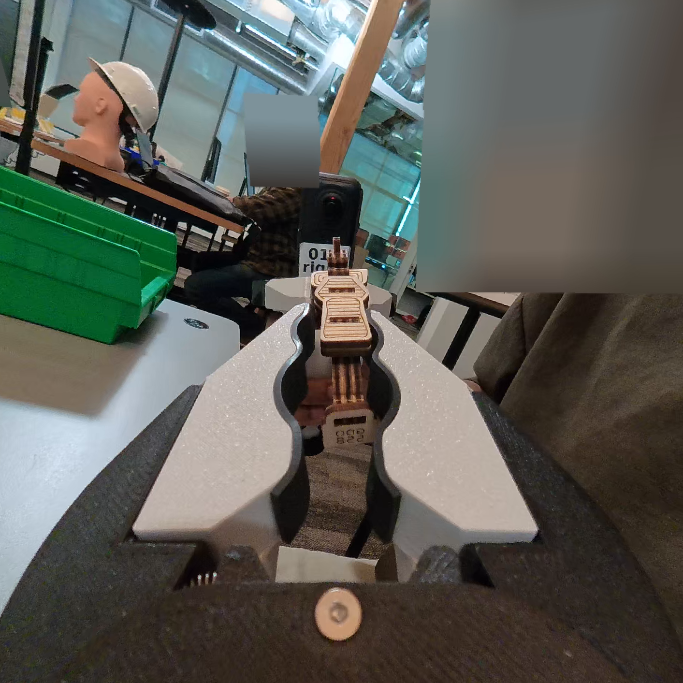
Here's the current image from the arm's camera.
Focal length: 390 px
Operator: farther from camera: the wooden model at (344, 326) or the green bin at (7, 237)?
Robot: Between the wooden model at (344, 326) and the green bin at (7, 237), the greater distance from the camera belongs to the green bin.
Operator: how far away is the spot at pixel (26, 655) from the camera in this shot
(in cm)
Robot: From the viewpoint of this photo, the spot at pixel (26, 655) is 4.9 cm away.
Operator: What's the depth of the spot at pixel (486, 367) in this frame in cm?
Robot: Seen from the camera, the spot at pixel (486, 367) lies at a depth of 38.4 cm.
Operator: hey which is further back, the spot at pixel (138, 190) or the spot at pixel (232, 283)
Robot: Checking the spot at pixel (138, 190) against the spot at pixel (232, 283), the farther from the camera turns out to be the spot at pixel (232, 283).
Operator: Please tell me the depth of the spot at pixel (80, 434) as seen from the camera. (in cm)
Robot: By my estimate, the spot at pixel (80, 434) is 26.2 cm from the camera.
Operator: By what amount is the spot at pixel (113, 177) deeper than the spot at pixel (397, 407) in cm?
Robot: Relative to the camera, the spot at pixel (113, 177) is deeper than the spot at pixel (397, 407) by 136.0 cm.
